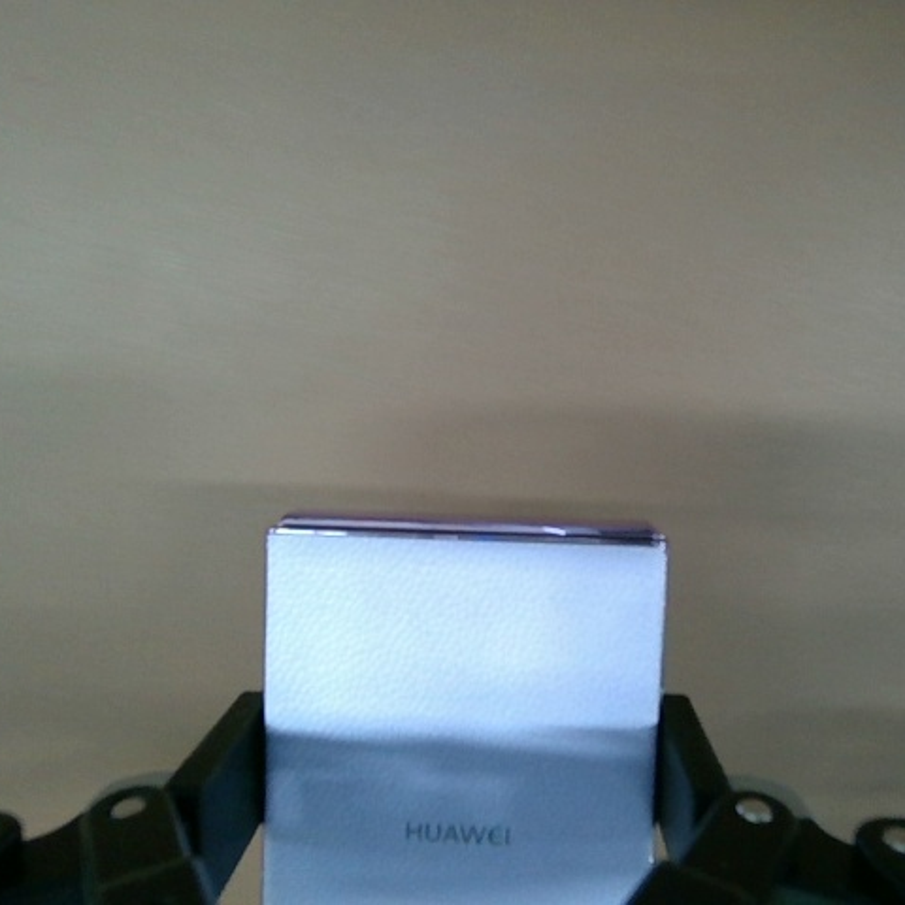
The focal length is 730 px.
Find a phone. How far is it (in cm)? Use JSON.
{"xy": [462, 674], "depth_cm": 13.4}
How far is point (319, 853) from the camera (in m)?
0.136
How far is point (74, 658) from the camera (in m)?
0.222
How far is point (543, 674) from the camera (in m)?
0.134
